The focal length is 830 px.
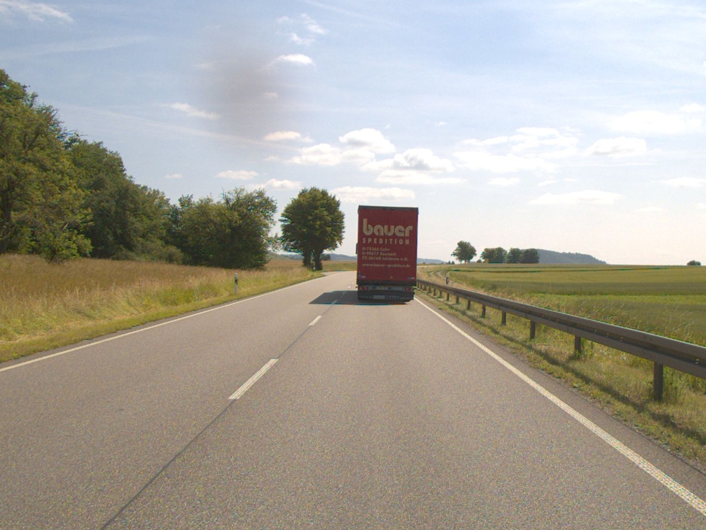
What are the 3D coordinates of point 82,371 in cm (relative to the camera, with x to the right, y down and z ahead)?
(-389, 146, 1222)

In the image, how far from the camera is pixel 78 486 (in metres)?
5.90

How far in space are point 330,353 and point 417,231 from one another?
65.7 ft

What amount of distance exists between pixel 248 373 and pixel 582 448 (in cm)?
590

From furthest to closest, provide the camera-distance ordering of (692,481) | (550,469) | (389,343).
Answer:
(389,343) > (550,469) > (692,481)

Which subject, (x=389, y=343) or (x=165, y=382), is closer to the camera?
(x=165, y=382)

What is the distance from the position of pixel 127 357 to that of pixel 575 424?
824 cm

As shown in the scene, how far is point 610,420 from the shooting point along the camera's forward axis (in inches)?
331

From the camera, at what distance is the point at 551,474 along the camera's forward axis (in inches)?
244

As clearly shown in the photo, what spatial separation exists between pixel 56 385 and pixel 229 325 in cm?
1020

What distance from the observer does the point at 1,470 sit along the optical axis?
6.34 meters

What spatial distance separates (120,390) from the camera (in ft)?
34.1

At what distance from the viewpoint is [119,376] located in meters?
11.6

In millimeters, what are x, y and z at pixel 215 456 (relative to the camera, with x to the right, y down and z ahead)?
(-1089, 1455, 6689)

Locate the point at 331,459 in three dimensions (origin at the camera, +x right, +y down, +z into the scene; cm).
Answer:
(-17, 148, 667)

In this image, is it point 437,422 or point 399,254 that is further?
point 399,254

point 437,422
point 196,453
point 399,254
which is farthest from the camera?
point 399,254

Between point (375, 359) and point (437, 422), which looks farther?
point (375, 359)

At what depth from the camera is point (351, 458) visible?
6723mm

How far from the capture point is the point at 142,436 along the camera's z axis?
24.9 ft

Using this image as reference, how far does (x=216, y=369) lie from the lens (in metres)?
12.3

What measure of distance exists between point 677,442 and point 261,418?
13.1 ft

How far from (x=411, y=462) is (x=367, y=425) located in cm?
142
